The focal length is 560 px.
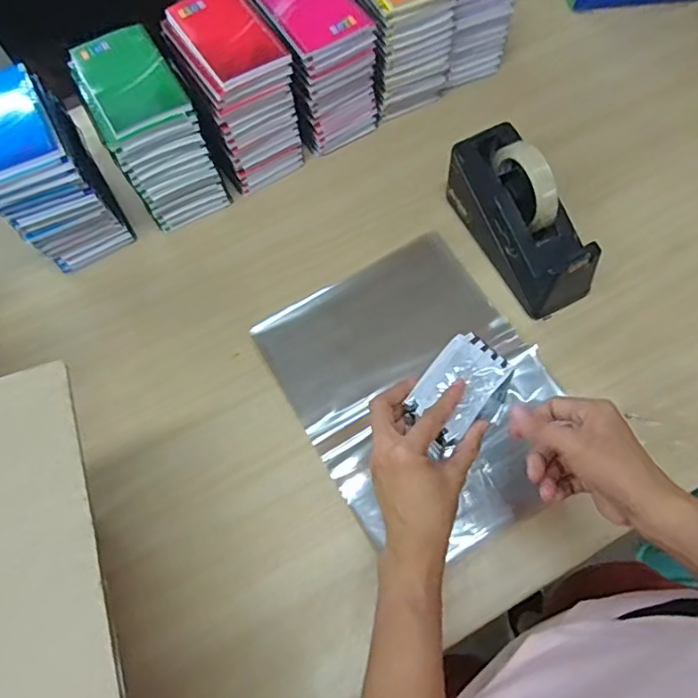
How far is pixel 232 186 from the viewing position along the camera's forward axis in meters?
0.752

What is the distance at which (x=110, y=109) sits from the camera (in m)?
0.577

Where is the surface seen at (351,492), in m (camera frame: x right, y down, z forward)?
(0.003, 0.147, 0.566)

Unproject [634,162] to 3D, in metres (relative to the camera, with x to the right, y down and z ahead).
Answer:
(0.391, -0.254, 0.751)

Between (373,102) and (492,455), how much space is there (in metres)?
0.475

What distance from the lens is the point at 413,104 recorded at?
2.557ft

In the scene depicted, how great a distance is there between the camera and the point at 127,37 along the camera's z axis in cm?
61.6

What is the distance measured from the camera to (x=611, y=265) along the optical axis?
72.7 cm

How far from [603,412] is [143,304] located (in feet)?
1.796

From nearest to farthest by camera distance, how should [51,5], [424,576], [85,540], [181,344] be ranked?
[85,540] < [424,576] < [181,344] < [51,5]

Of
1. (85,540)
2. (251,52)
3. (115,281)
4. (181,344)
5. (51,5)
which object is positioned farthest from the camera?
(51,5)

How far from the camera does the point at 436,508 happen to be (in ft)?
1.341

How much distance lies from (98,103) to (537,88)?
573mm

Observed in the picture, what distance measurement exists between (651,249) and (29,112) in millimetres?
747

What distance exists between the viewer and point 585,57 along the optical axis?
0.803 metres

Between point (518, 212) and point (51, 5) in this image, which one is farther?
point (51, 5)

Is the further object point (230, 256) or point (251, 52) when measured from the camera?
point (230, 256)

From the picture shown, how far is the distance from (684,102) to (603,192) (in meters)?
0.180

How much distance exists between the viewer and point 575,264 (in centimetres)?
56.2

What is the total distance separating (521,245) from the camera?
0.598m

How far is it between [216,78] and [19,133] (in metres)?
0.204

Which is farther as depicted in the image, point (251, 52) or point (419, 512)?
point (251, 52)

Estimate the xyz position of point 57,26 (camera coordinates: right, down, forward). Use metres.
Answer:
(-1.036, -1.148, 2.046)
